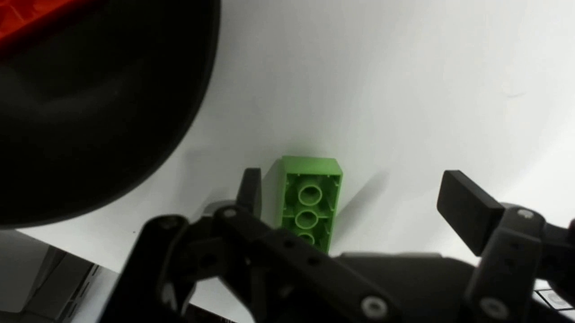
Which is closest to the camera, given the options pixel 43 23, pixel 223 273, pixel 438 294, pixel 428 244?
pixel 438 294

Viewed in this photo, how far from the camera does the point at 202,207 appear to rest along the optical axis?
0.728ft

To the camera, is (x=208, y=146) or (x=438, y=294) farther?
(x=208, y=146)

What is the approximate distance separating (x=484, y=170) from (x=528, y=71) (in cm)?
6.8

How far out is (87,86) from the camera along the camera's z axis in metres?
0.164

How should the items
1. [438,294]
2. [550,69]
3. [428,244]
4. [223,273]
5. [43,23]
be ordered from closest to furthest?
[438,294] → [223,273] → [43,23] → [550,69] → [428,244]

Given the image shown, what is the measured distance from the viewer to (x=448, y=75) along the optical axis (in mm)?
200

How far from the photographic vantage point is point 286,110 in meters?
0.200

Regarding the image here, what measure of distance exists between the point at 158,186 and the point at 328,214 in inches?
4.39

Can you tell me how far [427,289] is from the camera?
83mm

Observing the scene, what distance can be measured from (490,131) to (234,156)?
6.64 inches

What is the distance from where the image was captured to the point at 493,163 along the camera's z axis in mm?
228

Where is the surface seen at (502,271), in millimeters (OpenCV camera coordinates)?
(52, 26, 80)

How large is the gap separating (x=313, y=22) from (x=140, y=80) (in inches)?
3.76

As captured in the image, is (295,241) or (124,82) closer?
(295,241)

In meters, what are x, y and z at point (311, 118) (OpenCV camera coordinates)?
(0.014, -0.027, 0.204)

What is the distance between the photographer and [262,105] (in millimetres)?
198

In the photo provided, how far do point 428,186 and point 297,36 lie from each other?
13.7 centimetres

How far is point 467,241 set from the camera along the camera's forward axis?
0.136 m

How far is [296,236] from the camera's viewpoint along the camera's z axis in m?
0.095

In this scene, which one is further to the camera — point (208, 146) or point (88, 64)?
point (208, 146)

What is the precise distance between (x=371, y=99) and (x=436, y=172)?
0.074 m

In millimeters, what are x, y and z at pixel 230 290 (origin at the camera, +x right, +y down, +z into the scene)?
(-20, 44, 112)
